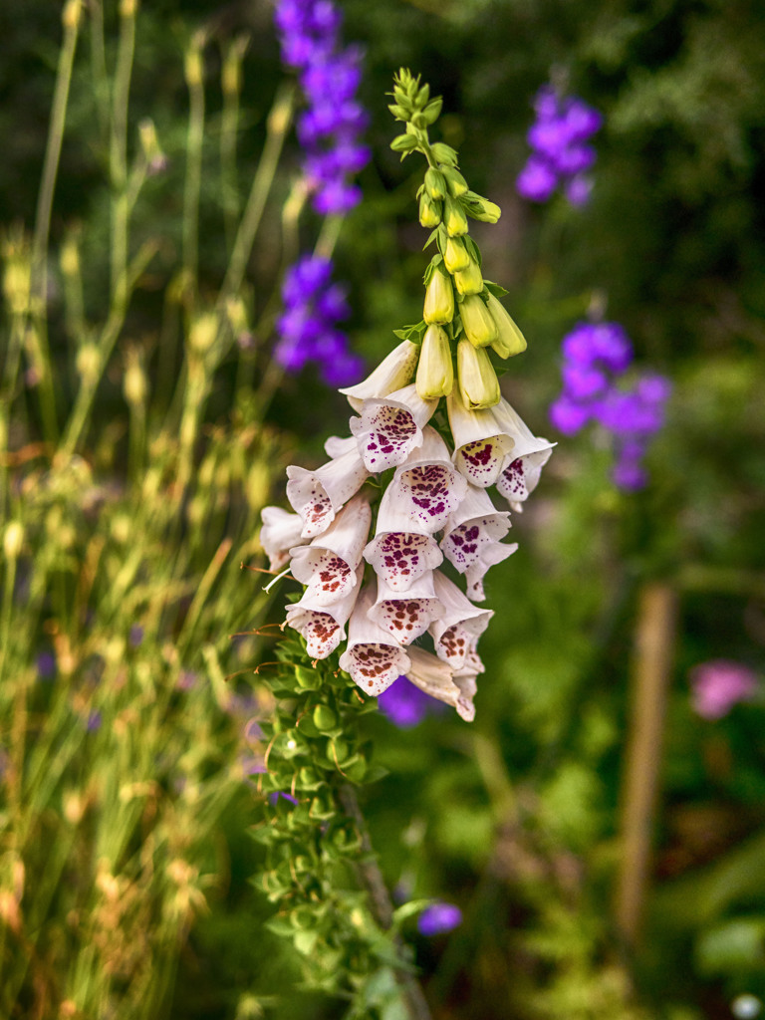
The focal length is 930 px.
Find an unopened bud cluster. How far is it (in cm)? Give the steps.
Location: (453, 268)
Edges: (404, 70), (477, 409)
Span in pixels = √((477 - 404)² + (409 - 70)²) = 347 px
Real span ≈ 11.0 cm
Distance = focal length · real span / span in pixels = 930 · 11.0 / 347 = 29.5 cm
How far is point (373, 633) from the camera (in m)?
0.304
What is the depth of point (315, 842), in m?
0.342
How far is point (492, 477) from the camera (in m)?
0.309
